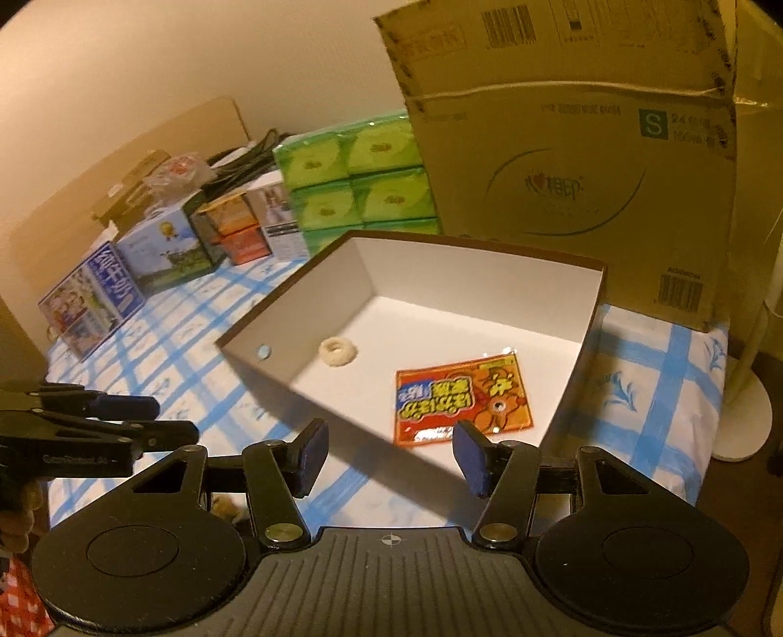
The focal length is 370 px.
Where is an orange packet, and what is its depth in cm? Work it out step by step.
Location: (463, 400)
Edge pixels: (394, 413), (525, 388)
Apparent size = sqrt((525 - 394)^2 + (413 - 388)^2) = 133 px
True size ≈ 14.2 cm
Distance from the camera = focal length * true size / apparent size = 370 * 14.2 / 133 = 39.5 cm
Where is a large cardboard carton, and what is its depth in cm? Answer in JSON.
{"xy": [573, 162], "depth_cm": 32.1}
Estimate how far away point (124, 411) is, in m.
0.215
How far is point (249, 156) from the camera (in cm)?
135.8
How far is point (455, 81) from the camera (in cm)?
34.4
